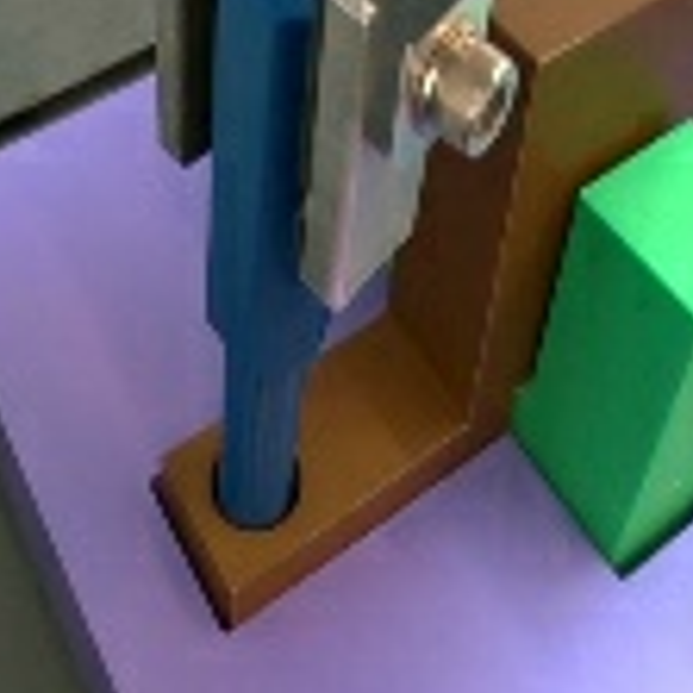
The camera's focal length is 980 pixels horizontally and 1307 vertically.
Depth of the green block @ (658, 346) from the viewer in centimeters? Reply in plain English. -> Roughly 18.1 cm from the viewpoint.
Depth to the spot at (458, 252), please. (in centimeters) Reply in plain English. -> About 19.8 cm.
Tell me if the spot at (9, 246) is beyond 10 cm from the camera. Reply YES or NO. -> YES
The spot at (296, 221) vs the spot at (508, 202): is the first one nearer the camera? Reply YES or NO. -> YES
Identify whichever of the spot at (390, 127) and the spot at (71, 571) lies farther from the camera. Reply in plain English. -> The farther one is the spot at (71, 571).
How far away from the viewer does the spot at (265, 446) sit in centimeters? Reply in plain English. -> Approximately 18.4 cm.
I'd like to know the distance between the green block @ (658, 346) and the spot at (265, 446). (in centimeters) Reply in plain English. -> My estimate is 7.1 cm.
